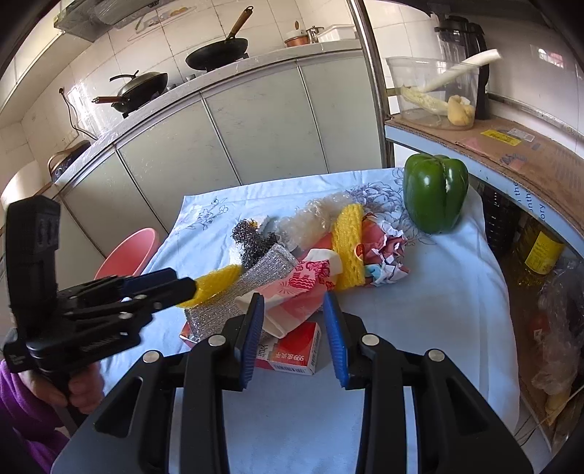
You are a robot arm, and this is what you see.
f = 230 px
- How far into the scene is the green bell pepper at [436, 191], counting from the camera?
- 0.188 m
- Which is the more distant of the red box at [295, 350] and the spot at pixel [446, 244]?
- the spot at pixel [446, 244]
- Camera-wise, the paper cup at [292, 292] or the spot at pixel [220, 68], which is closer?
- the paper cup at [292, 292]
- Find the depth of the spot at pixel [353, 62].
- 0.742 m
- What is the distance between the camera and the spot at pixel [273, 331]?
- 0.162 m
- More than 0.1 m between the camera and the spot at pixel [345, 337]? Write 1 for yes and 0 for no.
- 0
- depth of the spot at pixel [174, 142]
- 0.711 m
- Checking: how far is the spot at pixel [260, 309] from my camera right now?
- 0.112 m
